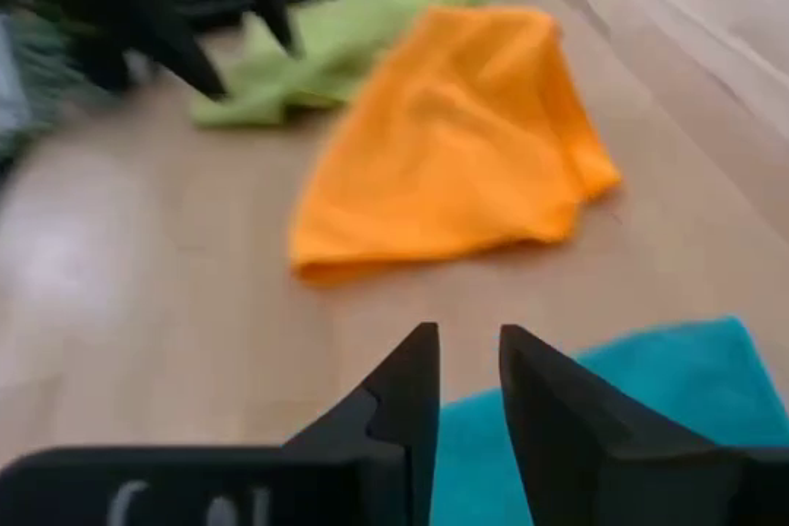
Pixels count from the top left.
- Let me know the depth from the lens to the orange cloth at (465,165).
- Approximately 0.276m.
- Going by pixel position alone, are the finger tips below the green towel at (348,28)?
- Yes.
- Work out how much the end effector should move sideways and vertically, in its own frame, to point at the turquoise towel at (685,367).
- 0.087m right; 0.048m down.
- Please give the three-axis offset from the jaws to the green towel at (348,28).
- 0.084m left; 0.099m up; 0.335m forward.
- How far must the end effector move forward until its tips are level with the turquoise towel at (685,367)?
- Approximately 0.063m.
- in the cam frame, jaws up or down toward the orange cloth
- Up.
